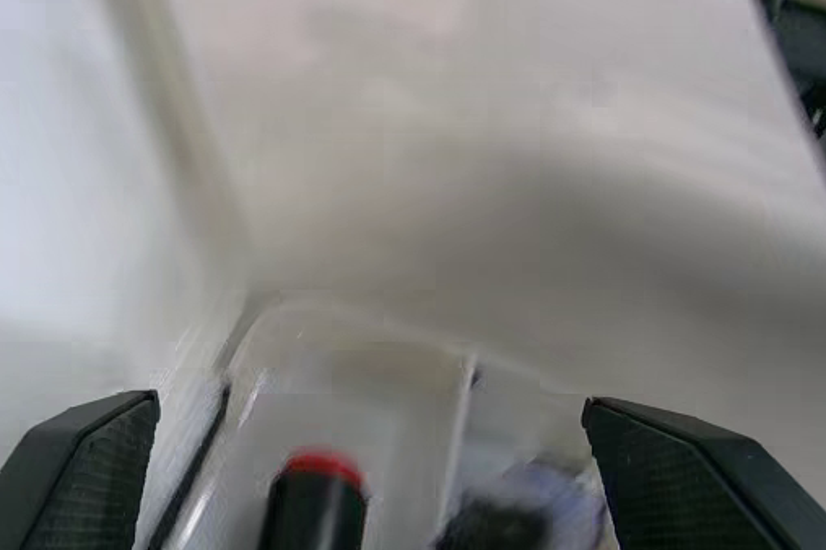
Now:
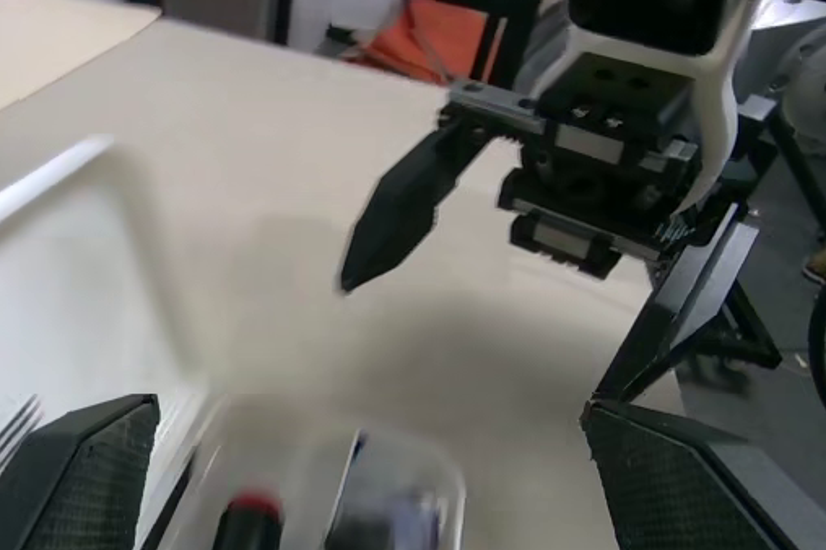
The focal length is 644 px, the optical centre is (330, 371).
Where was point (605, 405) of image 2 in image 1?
on the gripper
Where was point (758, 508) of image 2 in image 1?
on the gripper
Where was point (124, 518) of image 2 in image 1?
on the gripper
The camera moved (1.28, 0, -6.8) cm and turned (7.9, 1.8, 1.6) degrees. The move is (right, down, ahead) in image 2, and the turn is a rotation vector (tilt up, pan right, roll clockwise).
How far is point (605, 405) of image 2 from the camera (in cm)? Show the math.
In image 1: it moves with the camera, so can't triangulate
Depth by eye ≈ 9.8 cm
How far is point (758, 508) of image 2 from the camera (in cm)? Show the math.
In image 1: it moves with the camera, so can't triangulate
Depth by eye ≈ 6.5 cm
